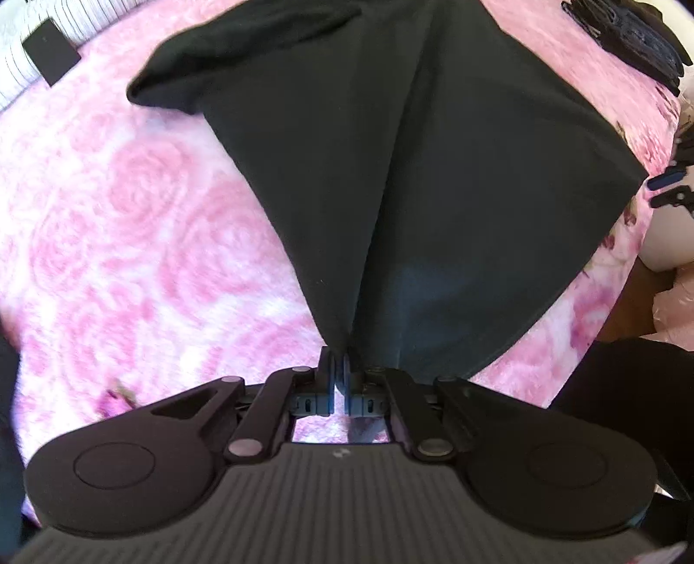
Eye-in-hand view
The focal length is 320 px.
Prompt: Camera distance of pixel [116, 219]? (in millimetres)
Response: roughly 238 mm

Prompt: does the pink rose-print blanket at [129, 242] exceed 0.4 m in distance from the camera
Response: no

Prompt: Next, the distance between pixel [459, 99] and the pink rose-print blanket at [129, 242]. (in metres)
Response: roughly 0.325 m

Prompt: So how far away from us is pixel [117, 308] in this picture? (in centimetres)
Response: roughly 21.5 cm

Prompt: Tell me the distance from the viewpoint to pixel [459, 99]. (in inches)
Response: roughly 10.0 in

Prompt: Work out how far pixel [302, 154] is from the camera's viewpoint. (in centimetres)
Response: roughly 23.4 cm

